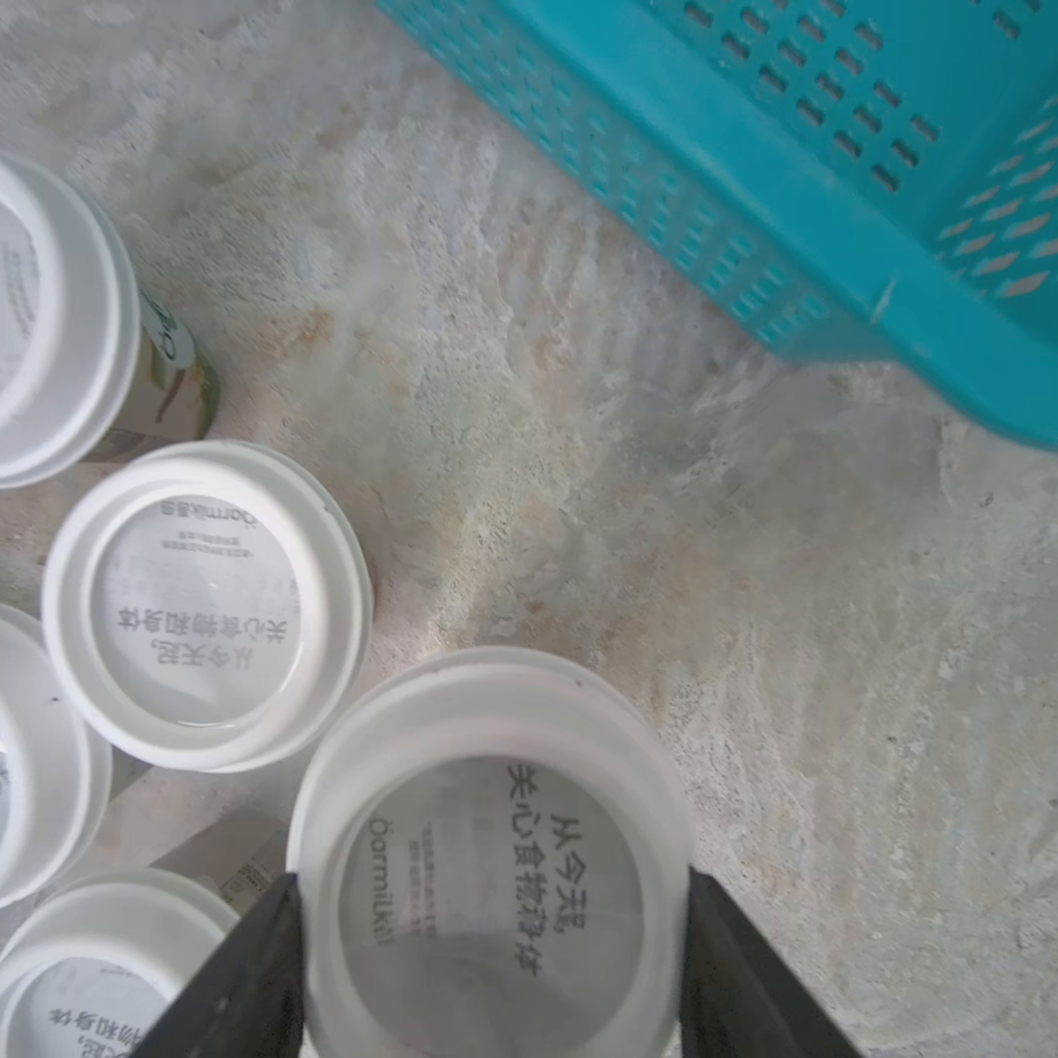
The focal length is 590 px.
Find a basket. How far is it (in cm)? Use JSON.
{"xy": [1036, 196], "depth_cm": 14.9}
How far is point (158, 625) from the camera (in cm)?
13.9
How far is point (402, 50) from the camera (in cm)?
19.8
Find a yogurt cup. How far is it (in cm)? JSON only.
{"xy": [207, 597], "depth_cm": 13.8}
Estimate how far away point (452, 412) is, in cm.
20.3
